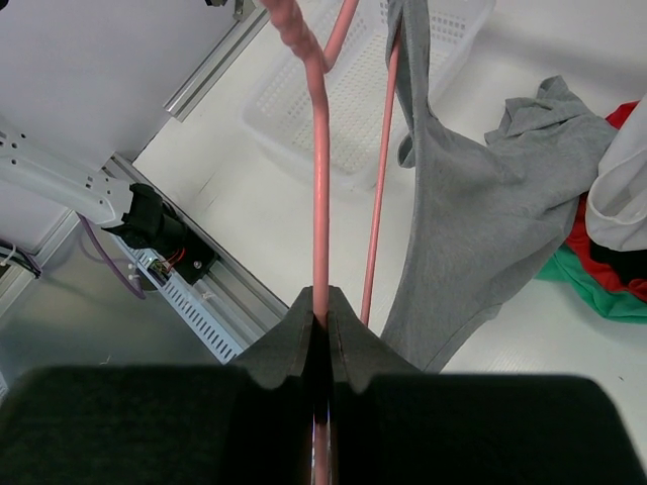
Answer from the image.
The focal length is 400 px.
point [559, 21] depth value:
596mm
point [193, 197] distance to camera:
736mm
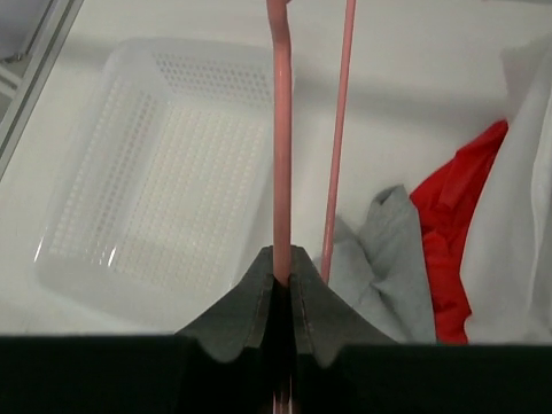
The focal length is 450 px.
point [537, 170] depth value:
294mm
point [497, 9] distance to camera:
569mm
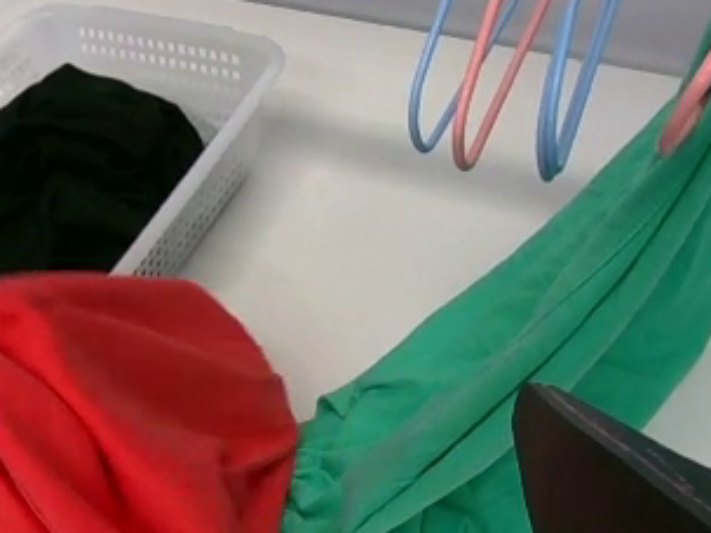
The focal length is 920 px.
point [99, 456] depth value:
347mm
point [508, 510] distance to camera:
504mm
